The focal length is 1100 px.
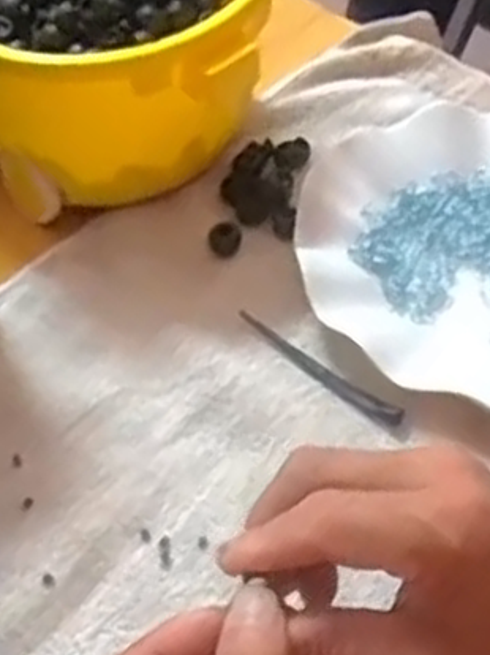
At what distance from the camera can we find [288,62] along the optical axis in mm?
677

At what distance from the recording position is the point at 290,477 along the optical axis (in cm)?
35.8

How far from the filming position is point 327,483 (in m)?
0.351

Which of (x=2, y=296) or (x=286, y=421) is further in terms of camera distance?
(x=2, y=296)

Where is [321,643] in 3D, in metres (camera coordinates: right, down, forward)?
(0.024, 0.100, 0.343)

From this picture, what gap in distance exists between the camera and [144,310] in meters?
0.510

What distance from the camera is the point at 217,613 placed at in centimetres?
35.3

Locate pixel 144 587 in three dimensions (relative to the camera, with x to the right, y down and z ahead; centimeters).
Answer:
(-3.9, 10.2, 42.5)

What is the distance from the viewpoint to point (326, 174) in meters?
0.545

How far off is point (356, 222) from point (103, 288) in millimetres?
125

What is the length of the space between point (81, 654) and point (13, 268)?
0.211 metres

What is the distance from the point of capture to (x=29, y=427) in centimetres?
47.2

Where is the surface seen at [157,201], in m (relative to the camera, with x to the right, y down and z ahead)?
(-0.043, -0.061, 0.552)

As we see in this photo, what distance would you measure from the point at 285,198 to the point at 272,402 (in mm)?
118

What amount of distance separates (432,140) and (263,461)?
0.202 m

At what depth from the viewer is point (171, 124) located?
0.508 m

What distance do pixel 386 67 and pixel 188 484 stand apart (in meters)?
0.290

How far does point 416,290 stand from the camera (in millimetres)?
517

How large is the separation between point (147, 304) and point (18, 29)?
0.161 meters
